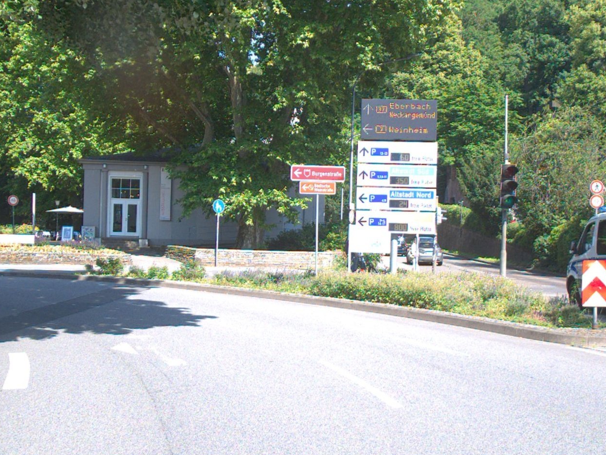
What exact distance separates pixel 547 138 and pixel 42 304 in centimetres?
3435

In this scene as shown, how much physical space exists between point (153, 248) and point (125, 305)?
84.9 ft

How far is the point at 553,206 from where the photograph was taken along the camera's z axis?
4484 cm

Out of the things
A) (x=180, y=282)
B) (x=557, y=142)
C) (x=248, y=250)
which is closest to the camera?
(x=180, y=282)

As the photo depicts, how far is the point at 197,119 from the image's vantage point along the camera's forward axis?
4449 centimetres

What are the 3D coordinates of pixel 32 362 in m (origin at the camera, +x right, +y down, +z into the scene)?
(-3.50, 1.66, 9.96)

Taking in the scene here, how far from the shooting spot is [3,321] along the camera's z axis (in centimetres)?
1502

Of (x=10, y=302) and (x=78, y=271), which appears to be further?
(x=78, y=271)

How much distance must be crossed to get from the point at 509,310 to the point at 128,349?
26.2 feet

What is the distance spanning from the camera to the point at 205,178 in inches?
1638

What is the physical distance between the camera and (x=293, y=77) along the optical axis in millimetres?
42689

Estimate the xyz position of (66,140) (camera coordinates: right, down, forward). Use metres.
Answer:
(-20.00, -7.03, 65.45)

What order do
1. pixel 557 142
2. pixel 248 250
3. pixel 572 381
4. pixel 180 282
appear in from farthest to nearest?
1. pixel 557 142
2. pixel 248 250
3. pixel 180 282
4. pixel 572 381

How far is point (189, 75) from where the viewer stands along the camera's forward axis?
128ft

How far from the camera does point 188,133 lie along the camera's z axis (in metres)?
46.2

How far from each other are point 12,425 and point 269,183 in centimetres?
3459

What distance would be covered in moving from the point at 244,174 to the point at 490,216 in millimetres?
23046

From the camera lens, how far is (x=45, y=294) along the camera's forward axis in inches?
835

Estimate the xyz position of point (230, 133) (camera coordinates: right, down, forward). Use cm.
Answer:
(-433, -534, 4661)

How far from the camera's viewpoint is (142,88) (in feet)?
155

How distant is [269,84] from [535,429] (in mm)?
35998

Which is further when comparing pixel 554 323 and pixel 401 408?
pixel 554 323

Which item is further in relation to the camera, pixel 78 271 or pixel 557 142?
pixel 557 142
